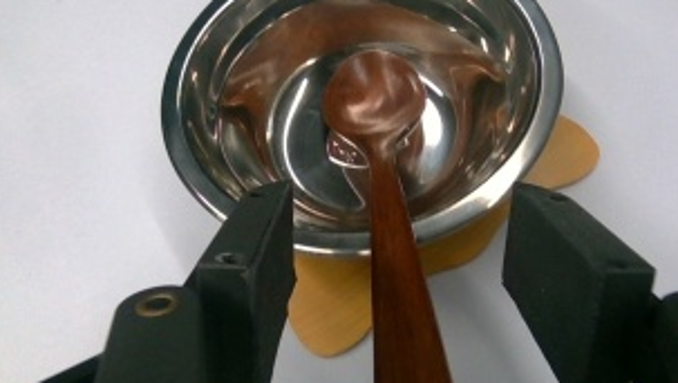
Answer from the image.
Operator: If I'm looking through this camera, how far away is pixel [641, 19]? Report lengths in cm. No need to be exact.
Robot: 22 cm
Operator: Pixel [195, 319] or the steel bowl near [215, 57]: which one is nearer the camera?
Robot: Pixel [195, 319]
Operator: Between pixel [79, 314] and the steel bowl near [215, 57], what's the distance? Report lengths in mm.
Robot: 115 mm
